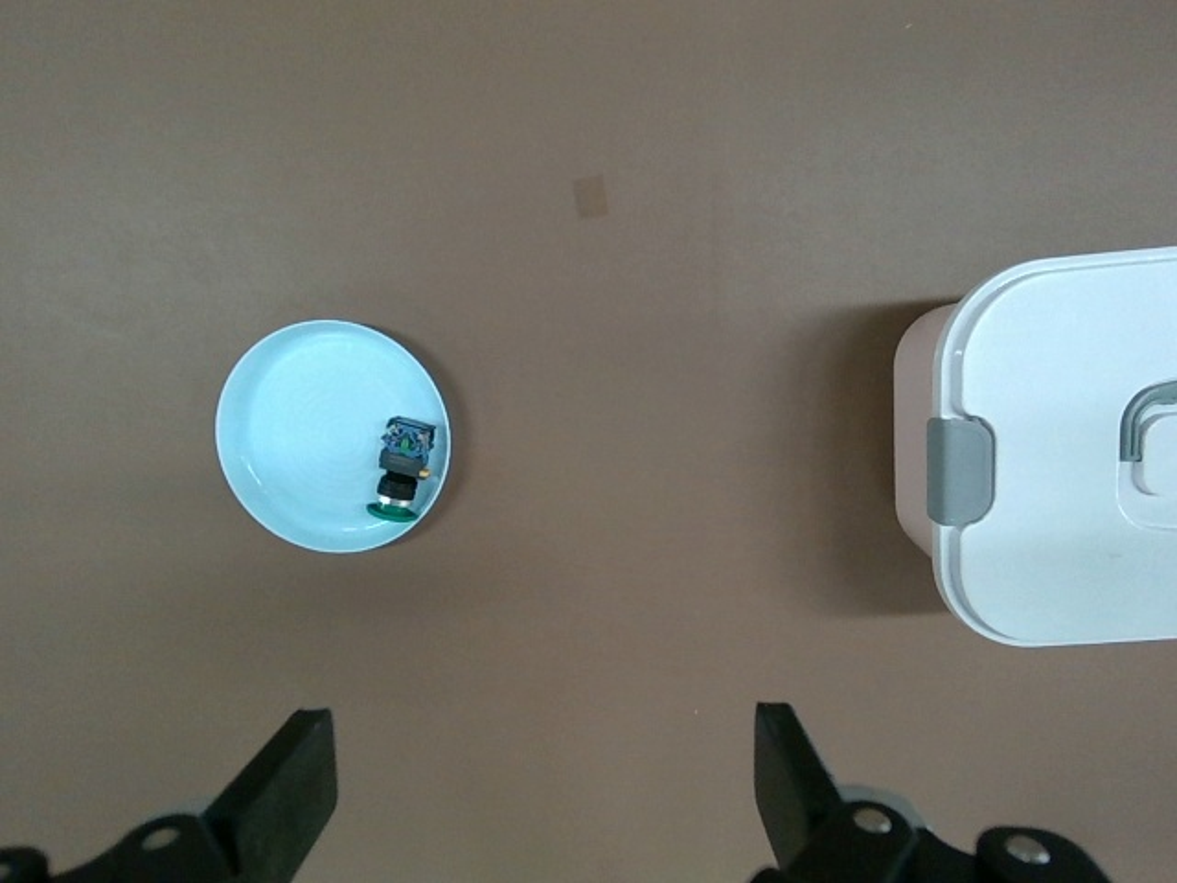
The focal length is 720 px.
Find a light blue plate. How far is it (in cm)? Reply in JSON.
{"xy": [308, 400], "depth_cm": 57.0}
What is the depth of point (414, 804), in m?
0.630
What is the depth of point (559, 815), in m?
0.631
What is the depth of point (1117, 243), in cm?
54.6
